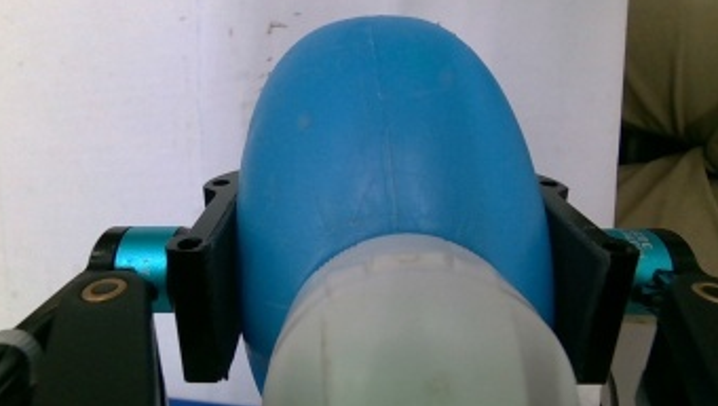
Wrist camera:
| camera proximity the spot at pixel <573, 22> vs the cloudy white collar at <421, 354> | the cloudy white collar at <421, 354> |
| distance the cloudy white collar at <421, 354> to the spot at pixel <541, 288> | 4.1 cm |
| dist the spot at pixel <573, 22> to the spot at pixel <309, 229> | 30.2 cm |
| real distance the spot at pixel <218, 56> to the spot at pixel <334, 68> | 27.2 cm |
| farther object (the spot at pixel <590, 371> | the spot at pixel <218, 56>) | the spot at pixel <218, 56> |
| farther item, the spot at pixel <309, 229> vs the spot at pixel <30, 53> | the spot at pixel <30, 53> |
